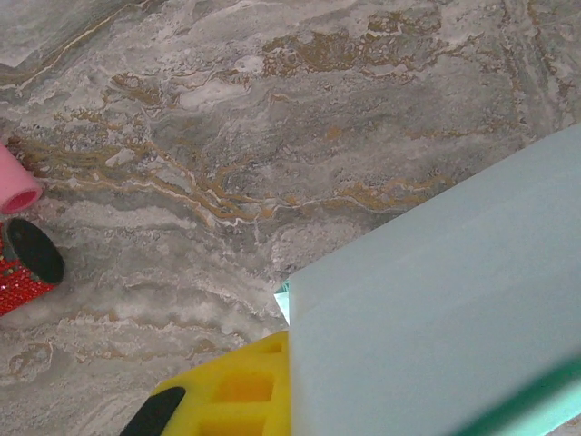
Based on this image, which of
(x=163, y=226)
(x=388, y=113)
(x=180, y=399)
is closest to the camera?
(x=180, y=399)

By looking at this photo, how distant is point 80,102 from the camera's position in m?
0.205

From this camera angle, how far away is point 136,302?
0.189 metres

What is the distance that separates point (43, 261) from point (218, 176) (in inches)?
3.77

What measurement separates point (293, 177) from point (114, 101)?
114mm

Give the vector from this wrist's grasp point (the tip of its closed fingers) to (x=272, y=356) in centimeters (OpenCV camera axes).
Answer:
(-0.6, -0.6, -1.7)

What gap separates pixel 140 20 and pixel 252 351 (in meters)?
0.221

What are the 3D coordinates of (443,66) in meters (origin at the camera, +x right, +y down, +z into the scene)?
(0.095, -0.097, 0.225)

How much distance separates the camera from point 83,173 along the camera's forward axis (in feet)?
0.650

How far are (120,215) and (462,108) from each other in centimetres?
21.4

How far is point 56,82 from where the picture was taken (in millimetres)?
206

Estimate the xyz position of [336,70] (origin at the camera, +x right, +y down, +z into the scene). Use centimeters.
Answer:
(2.6, -9.2, 22.0)

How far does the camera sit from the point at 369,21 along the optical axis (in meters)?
0.227

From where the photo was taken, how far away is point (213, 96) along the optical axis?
21.1 centimetres

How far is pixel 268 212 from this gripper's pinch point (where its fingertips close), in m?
0.117

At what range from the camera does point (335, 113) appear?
215 millimetres

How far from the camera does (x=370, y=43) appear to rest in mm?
224

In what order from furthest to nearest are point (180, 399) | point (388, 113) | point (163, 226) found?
1. point (388, 113)
2. point (163, 226)
3. point (180, 399)

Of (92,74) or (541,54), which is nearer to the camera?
(92,74)

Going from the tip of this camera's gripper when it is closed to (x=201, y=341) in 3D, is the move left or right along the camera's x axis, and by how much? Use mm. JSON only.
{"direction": "left", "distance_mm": 51}

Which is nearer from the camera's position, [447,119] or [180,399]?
[180,399]

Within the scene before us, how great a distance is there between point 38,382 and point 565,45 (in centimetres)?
37.2

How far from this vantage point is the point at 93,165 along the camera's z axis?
0.199 metres

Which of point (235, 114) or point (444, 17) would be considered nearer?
point (235, 114)

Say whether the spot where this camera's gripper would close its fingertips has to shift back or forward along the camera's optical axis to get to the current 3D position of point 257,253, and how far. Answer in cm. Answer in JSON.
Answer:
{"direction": "forward", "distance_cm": 10.5}

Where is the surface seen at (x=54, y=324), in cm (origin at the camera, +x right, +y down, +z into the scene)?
(-12.6, 5.6, 18.5)

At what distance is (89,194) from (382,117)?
176 millimetres
